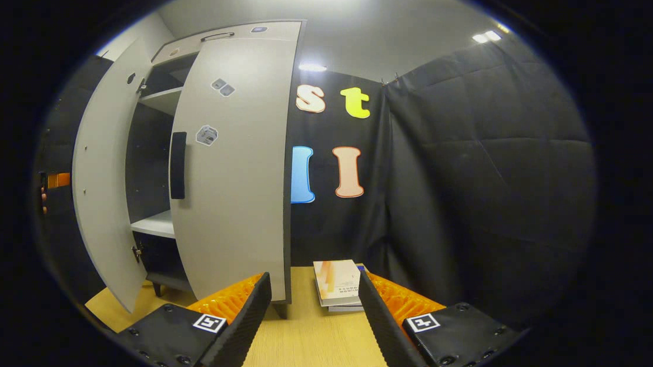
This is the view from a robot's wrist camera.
1. What is the depth value of the spot at x=355, y=206?
[A] 65 centimeters
[B] 40 centimeters
[C] 104 centimeters
[D] 168 centimeters
C
2. What is the depth value of the spot at x=368, y=107?
[A] 202 centimeters
[B] 113 centimeters
B
3. What is the depth value of the spot at x=240, y=95?
[A] 136 centimeters
[B] 63 centimeters
[C] 29 centimeters
C
4. What is the depth value of the spot at x=415, y=242?
[A] 84 centimeters
[B] 118 centimeters
[C] 42 centimeters
[D] 60 centimeters
A
5. What is the depth value of the spot at x=371, y=111?
[A] 113 centimeters
[B] 217 centimeters
A
6. What is the depth value of the spot at x=270, y=150?
[A] 14 centimeters
[B] 31 centimeters
[C] 66 centimeters
B
7. Range to the spot at x=276, y=138?
[A] 47 centimeters
[B] 31 centimeters
B
8. Please compute the straight-line distance between the spot at x=368, y=107 and the spot at x=415, y=242.
[A] 97 centimeters
[B] 54 centimeters
[C] 173 centimeters
A
